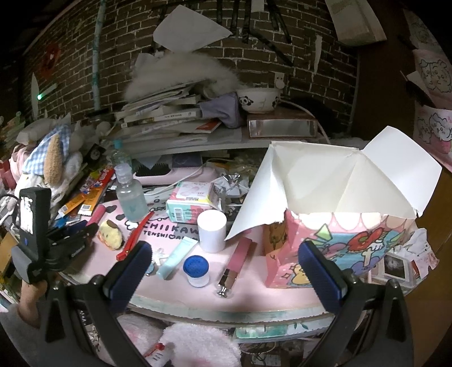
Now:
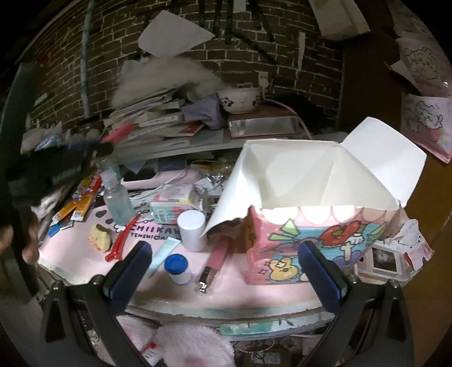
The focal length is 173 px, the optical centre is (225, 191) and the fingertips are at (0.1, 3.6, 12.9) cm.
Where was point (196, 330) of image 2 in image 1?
[205, 332]
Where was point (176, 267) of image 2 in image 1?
[196, 269]
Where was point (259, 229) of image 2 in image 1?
[294, 234]
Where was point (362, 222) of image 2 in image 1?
[384, 229]
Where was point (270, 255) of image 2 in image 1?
[297, 259]
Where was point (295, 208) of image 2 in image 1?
[328, 213]
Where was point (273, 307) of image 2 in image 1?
[291, 310]
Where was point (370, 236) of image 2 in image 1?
[389, 243]
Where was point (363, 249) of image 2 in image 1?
[381, 255]
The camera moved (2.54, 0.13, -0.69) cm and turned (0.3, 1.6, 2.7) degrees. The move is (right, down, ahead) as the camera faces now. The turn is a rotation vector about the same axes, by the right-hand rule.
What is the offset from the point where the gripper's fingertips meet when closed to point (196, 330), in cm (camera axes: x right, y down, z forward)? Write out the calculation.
In image 1: (205, 332)
Lens distortion: too large to triangulate
Depth ~ 24.0 cm
Right of the camera ~ -5.5 cm
Down from the camera ~ 25.8 cm
From the fingertips = (right, down, depth) - fingertips = (-5.5, 25.8, 24.0) - (0.1, 3.6, 12.9) = (-5.6, 22.2, 11.1) cm
Between the fingers? no
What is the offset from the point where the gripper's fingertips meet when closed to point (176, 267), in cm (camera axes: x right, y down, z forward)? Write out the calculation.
In image 1: (196, 269)
Lens distortion: too large to triangulate
Depth ~ 19.1 cm
Right of the camera ~ -6.0 cm
Down from the camera ~ 9.3 cm
From the fingertips = (right, down, depth) - fingertips = (-6.0, 9.3, 19.1) - (0.1, 3.6, 12.9) = (-6.1, 5.7, 6.2) cm
Between the fingers? no
